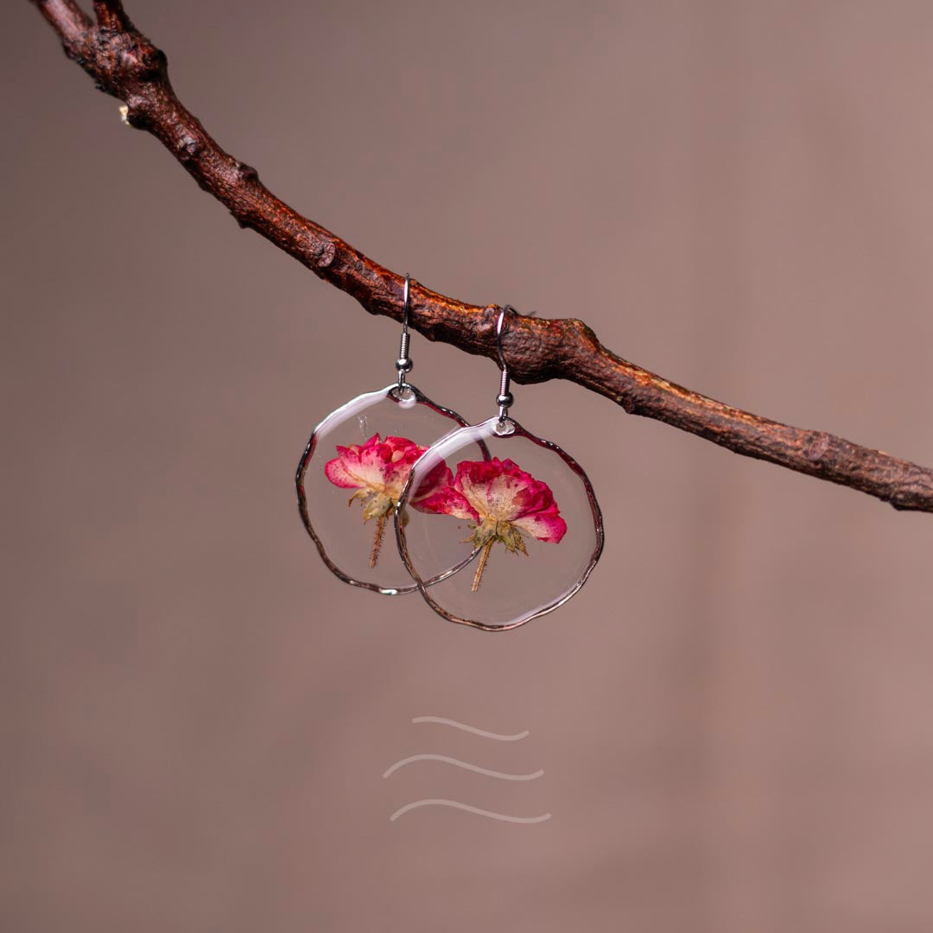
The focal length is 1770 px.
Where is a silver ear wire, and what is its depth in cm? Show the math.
Location: (504, 365)
Endpoints: (503, 307), (503, 422)
Span in pixels = 422 − 307 = 115 px
Real span ≈ 1.9 cm
Distance from the camera = focal length × real span ÷ span in pixels = 1770 × 1.9 ÷ 115 = 29.2 cm
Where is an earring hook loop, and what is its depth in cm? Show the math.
Location: (405, 337)
Endpoints: (403, 388), (408, 273)
Span in pixels = √((408 − 403)² + (388 − 273)²) = 115 px
Real span ≈ 1.9 cm
Distance from the camera = focal length × real span ÷ span in pixels = 1770 × 1.9 ÷ 115 = 29.2 cm
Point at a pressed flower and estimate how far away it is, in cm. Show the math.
Location: (498, 508)
Endpoints: (422, 497), (566, 526)
Span in pixels = √((566 − 422)² + (526 − 497)²) = 147 px
Real span ≈ 2.4 cm
Distance from the camera = focal length × real span ÷ span in pixels = 1770 × 2.4 ÷ 147 = 28.9 cm
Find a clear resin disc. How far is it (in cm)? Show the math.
Location: (498, 525)
Endpoints: (436, 443), (556, 607)
Span in pixels = √((556 − 436)² + (607 − 443)²) = 203 px
Real span ≈ 3.4 cm
Distance from the camera = focal length × real span ÷ span in pixels = 1770 × 3.4 ÷ 203 = 29.6 cm
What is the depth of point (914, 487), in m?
0.280
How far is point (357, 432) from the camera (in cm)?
29.7
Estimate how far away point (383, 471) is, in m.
0.298
